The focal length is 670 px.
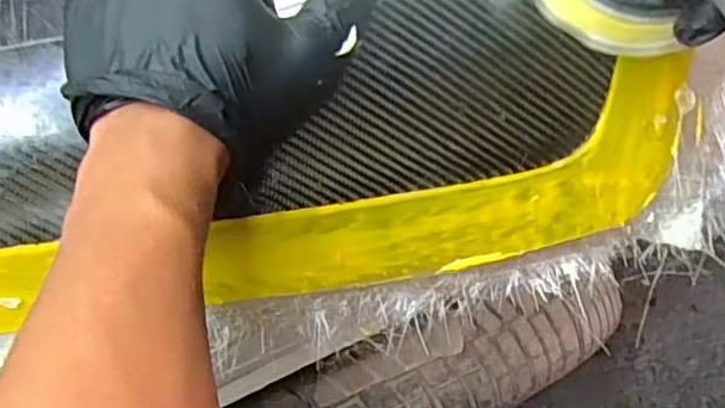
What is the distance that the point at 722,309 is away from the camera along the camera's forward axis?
1314 mm

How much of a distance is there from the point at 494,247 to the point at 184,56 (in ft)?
0.585

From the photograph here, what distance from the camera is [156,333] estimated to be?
0.207 metres

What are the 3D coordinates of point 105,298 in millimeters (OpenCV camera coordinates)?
(-81, 30, 209)

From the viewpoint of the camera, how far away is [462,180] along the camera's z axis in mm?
344

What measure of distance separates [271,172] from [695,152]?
0.227 meters

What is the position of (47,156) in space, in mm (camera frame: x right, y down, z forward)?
(-149, -21, 320)

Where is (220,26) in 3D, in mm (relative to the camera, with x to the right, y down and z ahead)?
(-59, -72, 285)

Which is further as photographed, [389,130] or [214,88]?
[389,130]

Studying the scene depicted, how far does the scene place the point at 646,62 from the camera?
0.350 m

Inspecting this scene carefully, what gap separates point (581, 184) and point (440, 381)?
278mm

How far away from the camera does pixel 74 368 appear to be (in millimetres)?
190

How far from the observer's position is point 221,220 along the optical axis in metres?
0.330

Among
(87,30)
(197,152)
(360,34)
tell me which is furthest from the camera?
(360,34)

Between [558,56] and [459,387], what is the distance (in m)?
0.330

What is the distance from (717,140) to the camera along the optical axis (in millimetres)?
366

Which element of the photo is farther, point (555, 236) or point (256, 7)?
point (555, 236)

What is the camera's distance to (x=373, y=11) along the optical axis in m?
0.332

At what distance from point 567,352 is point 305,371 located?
0.843ft

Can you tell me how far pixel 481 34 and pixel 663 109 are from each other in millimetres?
107

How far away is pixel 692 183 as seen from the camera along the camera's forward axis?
1.187 feet

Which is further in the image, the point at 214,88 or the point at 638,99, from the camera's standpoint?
the point at 638,99

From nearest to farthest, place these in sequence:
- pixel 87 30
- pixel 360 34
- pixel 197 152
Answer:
pixel 197 152, pixel 87 30, pixel 360 34
